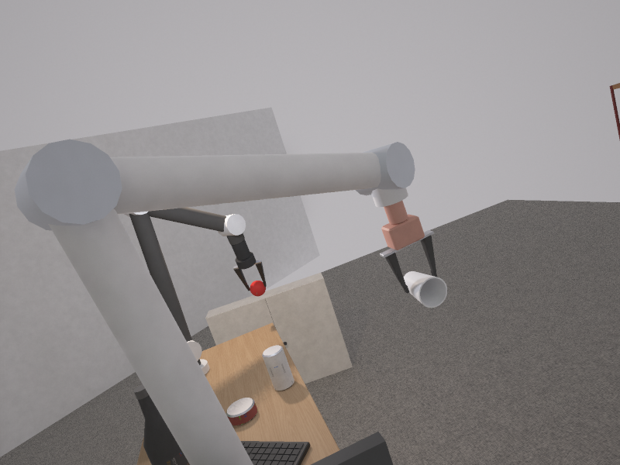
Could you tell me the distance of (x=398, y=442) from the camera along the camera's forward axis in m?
2.233

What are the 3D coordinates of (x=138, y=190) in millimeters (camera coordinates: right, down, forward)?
(-213, -52, 518)

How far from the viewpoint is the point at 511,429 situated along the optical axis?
6.792ft

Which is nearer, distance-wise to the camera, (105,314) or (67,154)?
(67,154)

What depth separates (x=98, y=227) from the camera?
19.05 inches

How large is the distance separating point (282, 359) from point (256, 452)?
30.0cm

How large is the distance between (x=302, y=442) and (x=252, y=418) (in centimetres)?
23.4

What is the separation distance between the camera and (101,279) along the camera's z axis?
48.8 centimetres

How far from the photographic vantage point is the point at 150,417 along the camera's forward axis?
0.847 meters

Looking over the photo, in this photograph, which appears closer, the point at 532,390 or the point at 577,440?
the point at 577,440

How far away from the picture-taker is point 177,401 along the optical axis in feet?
1.747

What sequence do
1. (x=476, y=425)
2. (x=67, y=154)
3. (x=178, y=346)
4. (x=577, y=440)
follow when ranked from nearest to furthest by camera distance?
(x=67, y=154)
(x=178, y=346)
(x=577, y=440)
(x=476, y=425)

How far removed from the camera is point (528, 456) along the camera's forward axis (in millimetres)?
1891

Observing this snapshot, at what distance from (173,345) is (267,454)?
584 millimetres

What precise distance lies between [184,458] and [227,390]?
0.510 m

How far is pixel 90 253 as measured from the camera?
481mm

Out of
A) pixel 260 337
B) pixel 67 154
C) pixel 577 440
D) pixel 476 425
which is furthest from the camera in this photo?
pixel 476 425

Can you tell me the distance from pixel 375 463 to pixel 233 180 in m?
0.410

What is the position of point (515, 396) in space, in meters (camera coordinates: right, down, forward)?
(1.130, 0.900, 2.287)

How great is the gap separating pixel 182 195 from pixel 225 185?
2.53 inches

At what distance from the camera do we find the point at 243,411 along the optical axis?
1153 mm

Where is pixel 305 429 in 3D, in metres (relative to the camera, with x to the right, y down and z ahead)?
(-0.011, 0.495, 1.045)
